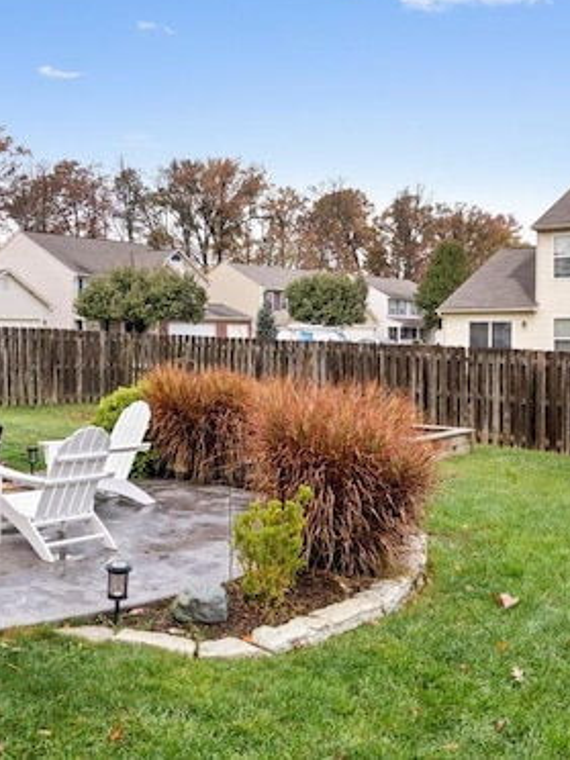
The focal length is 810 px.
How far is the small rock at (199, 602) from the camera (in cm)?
422.7
